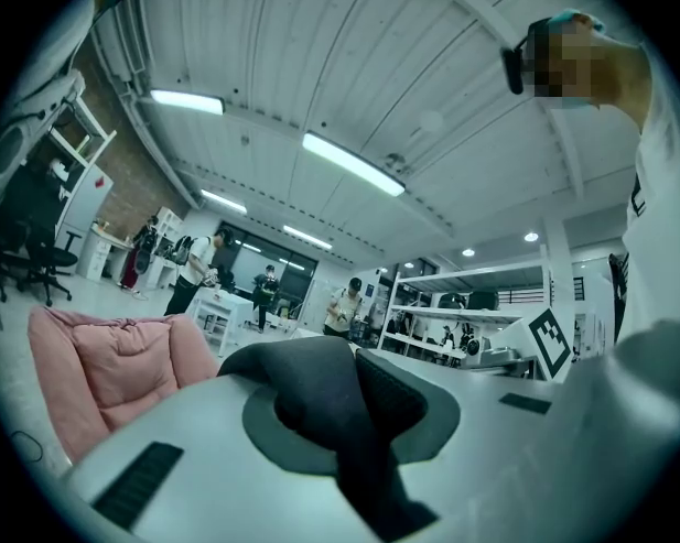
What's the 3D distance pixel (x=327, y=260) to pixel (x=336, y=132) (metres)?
3.95 m
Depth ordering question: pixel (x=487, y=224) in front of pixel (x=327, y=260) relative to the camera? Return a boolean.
true
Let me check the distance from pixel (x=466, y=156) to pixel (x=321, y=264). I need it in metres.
4.50 m
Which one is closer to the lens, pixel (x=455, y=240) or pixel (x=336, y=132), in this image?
pixel (x=336, y=132)
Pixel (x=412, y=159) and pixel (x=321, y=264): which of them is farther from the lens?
pixel (x=321, y=264)
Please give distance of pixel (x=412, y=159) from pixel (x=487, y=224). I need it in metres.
1.57 m
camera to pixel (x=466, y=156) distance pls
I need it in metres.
1.26 m
